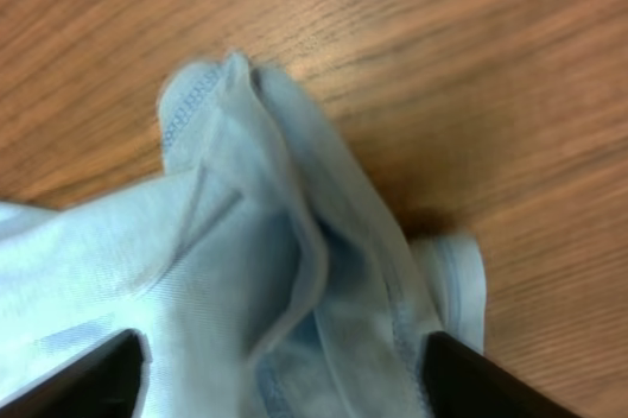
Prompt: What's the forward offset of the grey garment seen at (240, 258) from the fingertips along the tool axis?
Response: Around 6.0 centimetres to go.

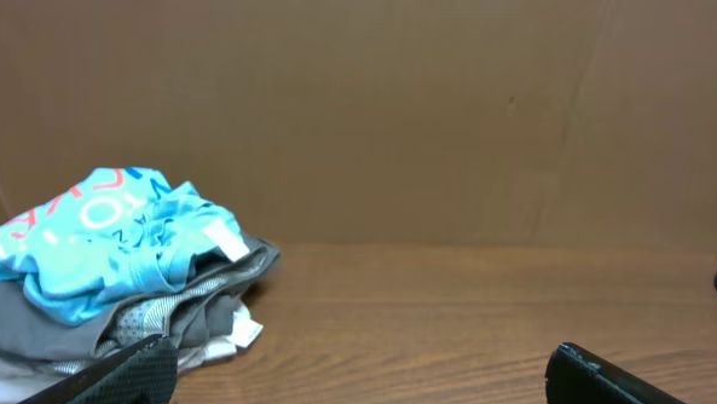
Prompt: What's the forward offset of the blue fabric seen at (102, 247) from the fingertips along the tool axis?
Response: Around 23.3 centimetres to go.

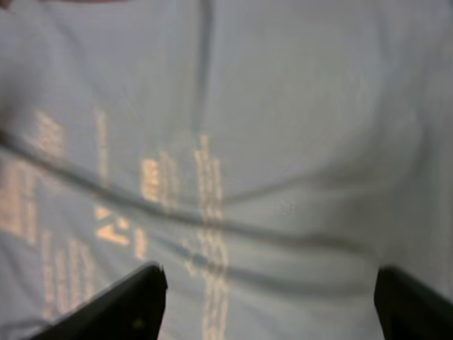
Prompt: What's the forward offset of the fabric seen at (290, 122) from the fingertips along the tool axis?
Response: Around 17.7 centimetres to go.

